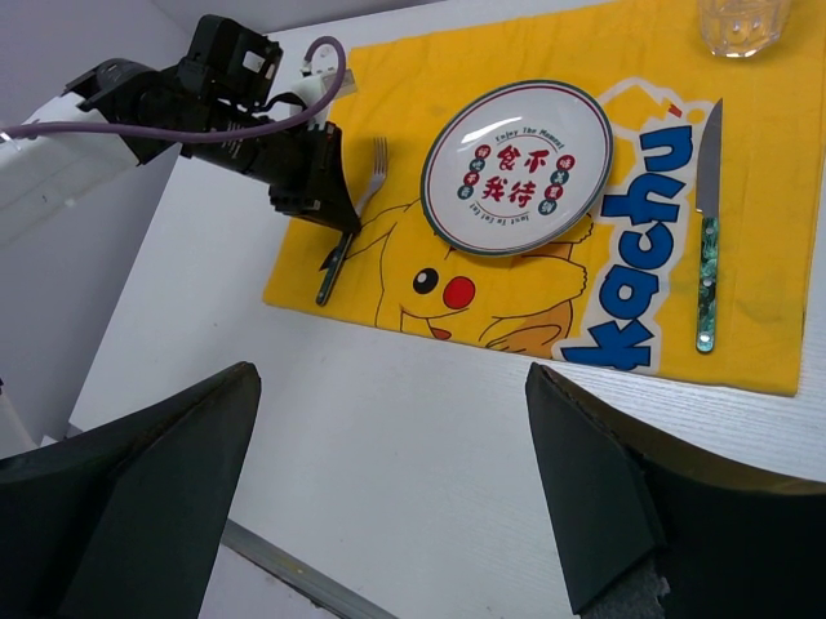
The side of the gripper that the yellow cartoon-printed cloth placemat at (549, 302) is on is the right.
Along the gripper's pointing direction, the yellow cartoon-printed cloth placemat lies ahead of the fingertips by 22.6 cm.
